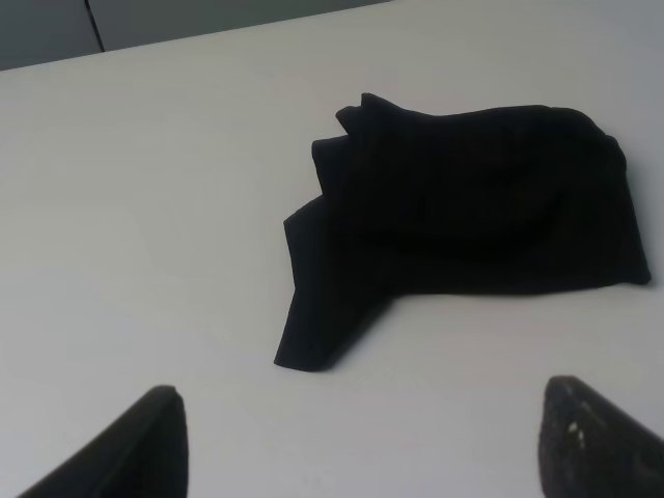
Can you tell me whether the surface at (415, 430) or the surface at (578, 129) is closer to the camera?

the surface at (415, 430)

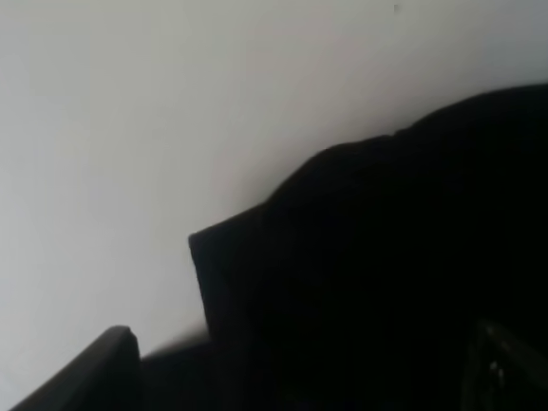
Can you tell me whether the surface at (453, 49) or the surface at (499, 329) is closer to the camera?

the surface at (499, 329)

